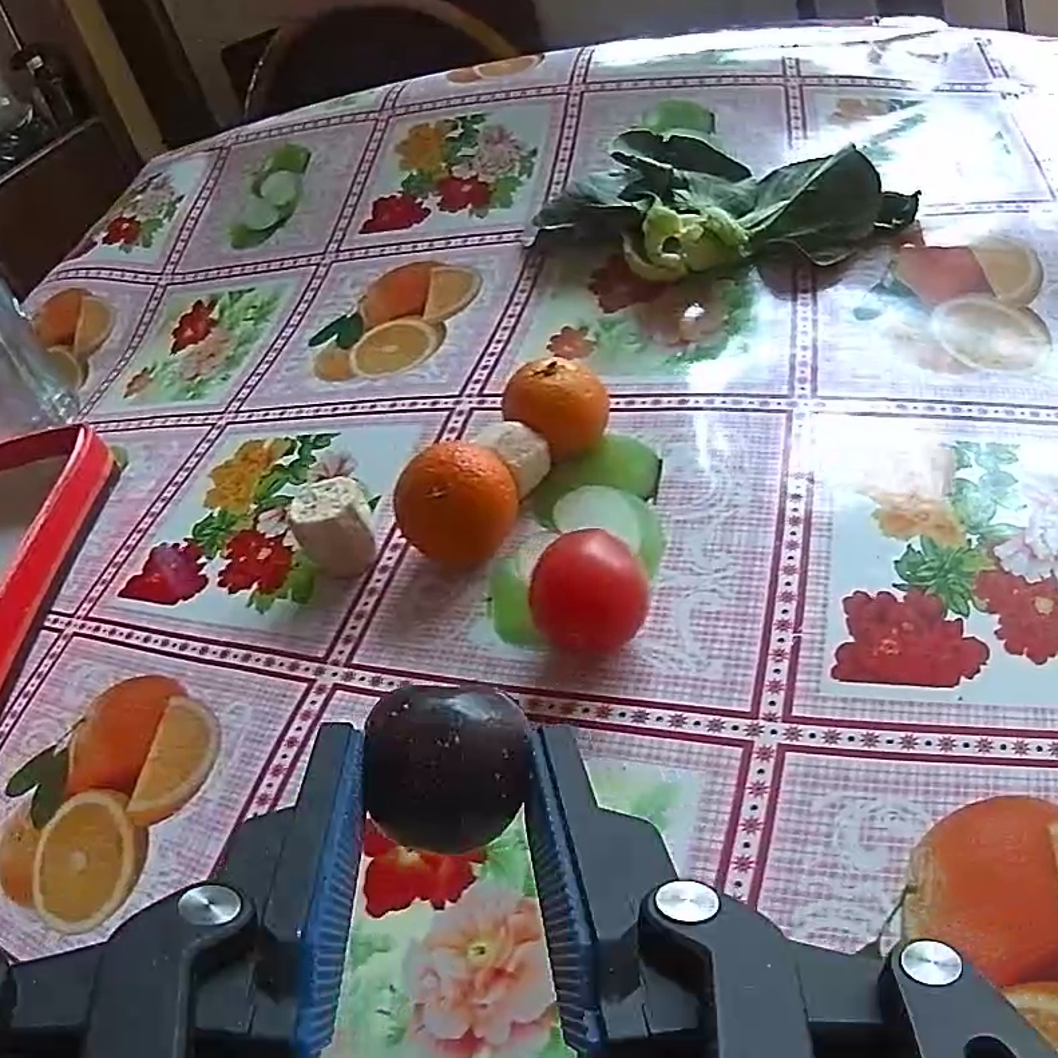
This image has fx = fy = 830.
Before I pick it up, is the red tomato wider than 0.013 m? yes
